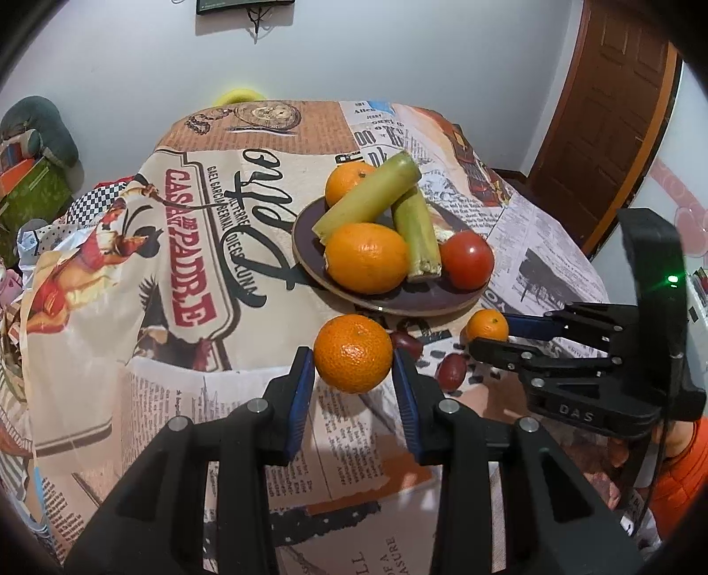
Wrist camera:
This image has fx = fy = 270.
Compare the depth of the dark plate at (431, 298) and the tangerine at (352, 348); which is closer to the camera? Format: JSON
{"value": "tangerine"}

How much is the width of the tangerine at (352, 348) (cm)? Format: JSON
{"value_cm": 3.4}

Measure the tomato at (468, 256) to the dark plate at (431, 298), straight line. Give it in cm. Format: JSON
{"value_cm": 4.6}

how far is it the newspaper-print cloth at (185, 302) to the tangerine at (352, 348)
Give it in cm. Format: JSON
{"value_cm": 16.4}

